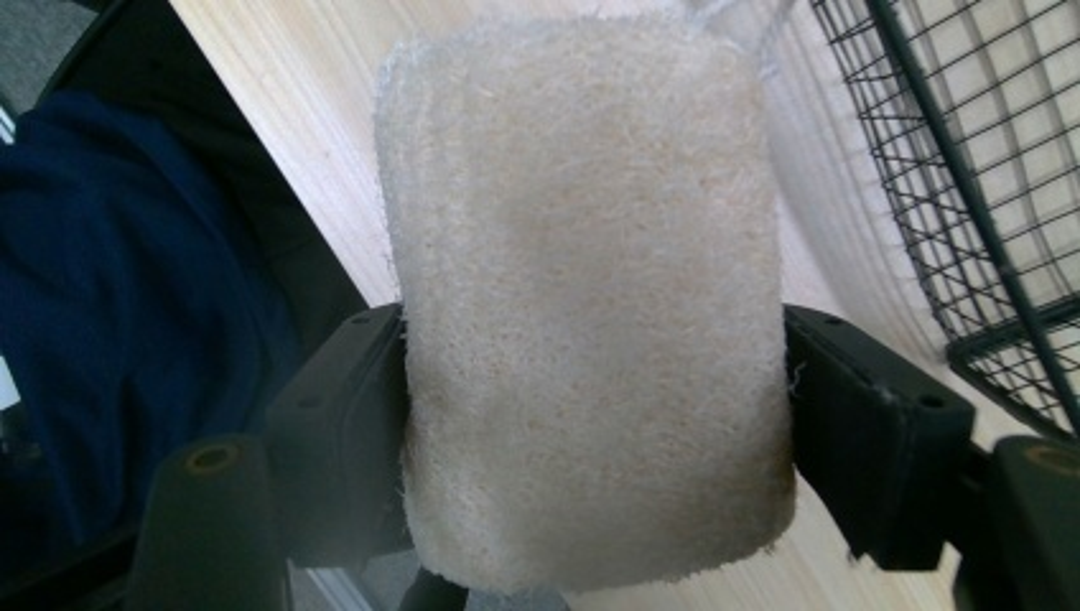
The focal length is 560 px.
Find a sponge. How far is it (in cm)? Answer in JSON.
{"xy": [587, 294], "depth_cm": 7.2}
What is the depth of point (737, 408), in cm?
7.6
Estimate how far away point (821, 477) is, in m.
0.082
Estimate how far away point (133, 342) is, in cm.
29.2
